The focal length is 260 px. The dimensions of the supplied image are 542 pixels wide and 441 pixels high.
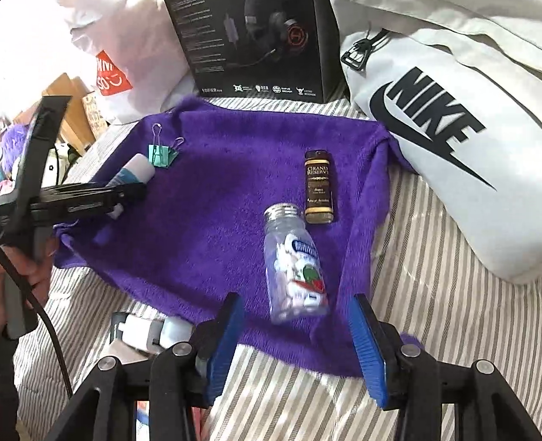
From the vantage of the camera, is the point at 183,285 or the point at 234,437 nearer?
the point at 234,437

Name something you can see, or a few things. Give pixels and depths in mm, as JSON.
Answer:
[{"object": "black headset box", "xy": [249, 24], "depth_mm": 252}, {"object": "small brown bottle", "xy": [319, 188], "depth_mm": 220}, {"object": "striped bedsheet", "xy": [440, 284], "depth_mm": 165}, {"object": "towel", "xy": [227, 182], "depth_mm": 261}, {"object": "white Nike bag", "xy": [483, 113], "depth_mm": 116}]

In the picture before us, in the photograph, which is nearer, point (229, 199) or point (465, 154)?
point (465, 154)

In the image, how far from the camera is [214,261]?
21.4cm

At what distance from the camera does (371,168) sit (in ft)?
0.657

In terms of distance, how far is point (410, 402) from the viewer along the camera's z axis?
48mm

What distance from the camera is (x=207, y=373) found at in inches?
2.70

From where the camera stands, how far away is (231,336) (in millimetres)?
91

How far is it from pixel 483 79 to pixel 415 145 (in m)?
0.085

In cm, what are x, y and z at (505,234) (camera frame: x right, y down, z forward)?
(15.7, 0.8, 12.4)

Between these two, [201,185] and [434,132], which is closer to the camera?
[434,132]

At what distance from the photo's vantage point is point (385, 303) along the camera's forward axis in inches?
6.65

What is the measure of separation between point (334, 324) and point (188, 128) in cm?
28.6

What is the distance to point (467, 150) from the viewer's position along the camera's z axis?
0.135 meters

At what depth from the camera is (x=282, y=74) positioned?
302 mm

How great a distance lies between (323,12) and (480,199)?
246 mm

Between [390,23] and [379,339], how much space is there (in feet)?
0.843

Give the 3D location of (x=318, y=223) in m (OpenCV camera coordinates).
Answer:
(0.038, 0.002, 0.211)
